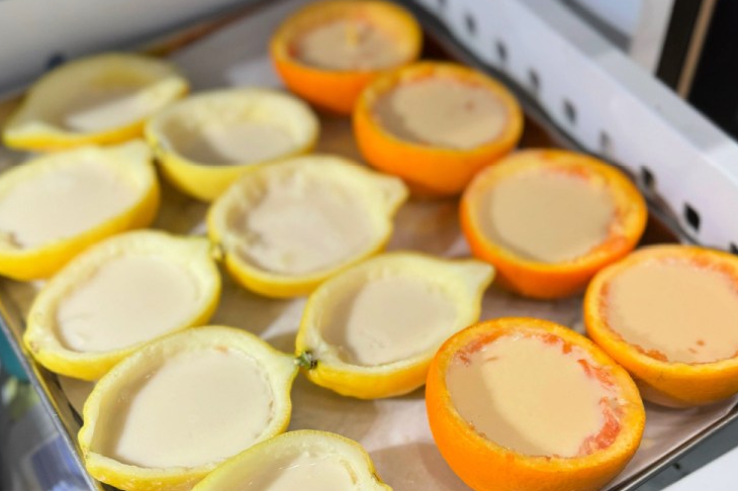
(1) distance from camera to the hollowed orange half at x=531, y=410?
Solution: 51.6 cm
